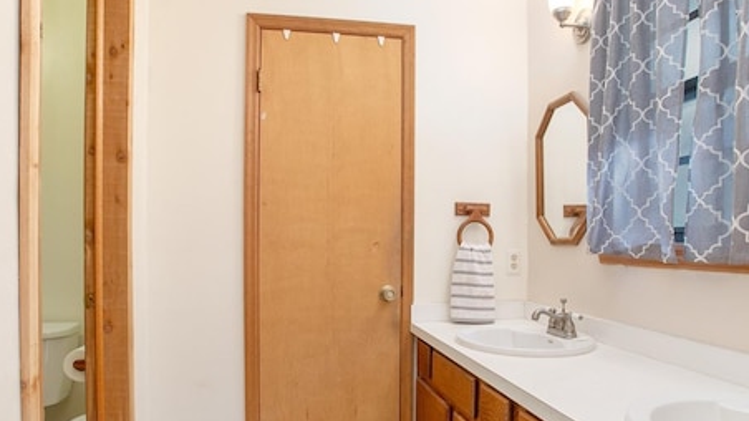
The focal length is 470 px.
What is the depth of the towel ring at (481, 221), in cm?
218.4
